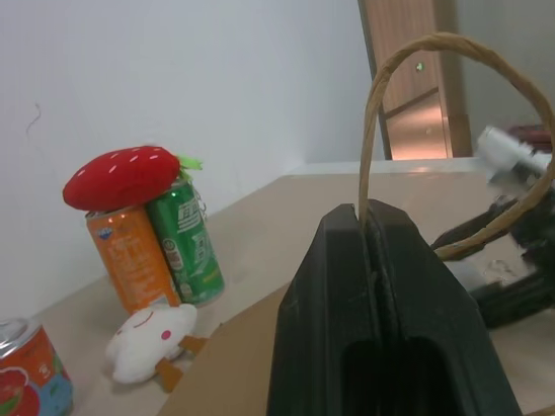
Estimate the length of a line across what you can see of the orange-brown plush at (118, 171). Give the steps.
Physical span ~ 5.8 cm
Edge pixels: (114, 151), (127, 206)
Span in pixels = sqrt((127 - 114)**2 + (206 - 151)**2) = 57 px
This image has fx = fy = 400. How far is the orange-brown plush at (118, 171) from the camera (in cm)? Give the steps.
Depth = focal length * physical span / span in pixels = 400 * 5.8 / 57 = 40.7 cm
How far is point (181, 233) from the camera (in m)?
0.436
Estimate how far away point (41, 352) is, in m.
0.323
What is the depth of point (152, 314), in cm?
37.7
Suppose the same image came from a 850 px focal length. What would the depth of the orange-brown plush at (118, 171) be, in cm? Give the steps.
Depth = focal length * physical span / span in pixels = 850 * 5.8 / 57 = 86.5 cm
